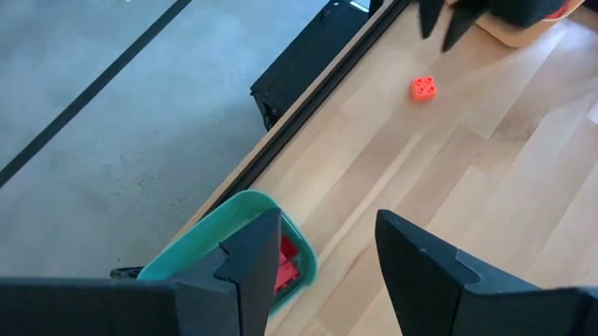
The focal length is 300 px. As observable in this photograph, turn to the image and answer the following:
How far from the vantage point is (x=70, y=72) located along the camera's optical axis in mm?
1616

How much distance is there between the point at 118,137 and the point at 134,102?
0.20 meters

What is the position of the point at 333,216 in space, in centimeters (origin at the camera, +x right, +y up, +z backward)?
(4.7, -6.7, -45.4)

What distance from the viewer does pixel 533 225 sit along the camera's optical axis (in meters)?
0.43

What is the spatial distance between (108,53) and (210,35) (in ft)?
1.87

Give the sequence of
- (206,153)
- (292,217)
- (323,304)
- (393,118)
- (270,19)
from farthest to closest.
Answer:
(270,19) > (206,153) > (393,118) > (292,217) > (323,304)

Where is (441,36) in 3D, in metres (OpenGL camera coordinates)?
(0.247, 0.238, -0.531)

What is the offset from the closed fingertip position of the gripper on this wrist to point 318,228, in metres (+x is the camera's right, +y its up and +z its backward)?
(0.014, -0.066, -0.340)

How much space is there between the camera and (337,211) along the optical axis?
45.5 centimetres

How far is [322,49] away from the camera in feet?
3.08

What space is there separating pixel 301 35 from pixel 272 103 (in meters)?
0.25

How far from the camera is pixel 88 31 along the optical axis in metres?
1.70

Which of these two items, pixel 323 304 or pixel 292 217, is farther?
pixel 292 217

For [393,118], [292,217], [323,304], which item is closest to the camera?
[323,304]

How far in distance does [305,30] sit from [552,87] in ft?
2.28

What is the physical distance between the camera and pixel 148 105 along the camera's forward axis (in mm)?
1512

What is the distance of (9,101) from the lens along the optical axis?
62.24 inches

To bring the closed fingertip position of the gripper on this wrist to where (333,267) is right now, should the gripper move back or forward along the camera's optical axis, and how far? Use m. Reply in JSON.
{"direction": "forward", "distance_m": 0.323}

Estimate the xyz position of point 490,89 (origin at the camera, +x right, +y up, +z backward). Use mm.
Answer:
(311, 136, -496)

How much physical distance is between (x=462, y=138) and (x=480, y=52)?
16.7 centimetres

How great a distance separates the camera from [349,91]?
511 millimetres

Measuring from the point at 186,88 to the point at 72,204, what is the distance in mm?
757

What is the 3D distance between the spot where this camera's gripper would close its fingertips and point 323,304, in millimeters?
352

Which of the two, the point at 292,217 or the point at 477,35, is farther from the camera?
the point at 477,35

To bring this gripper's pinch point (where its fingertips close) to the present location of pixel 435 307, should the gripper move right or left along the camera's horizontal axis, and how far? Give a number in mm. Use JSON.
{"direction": "right", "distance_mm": 20}

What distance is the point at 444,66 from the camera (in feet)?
1.68

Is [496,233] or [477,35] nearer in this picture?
[496,233]
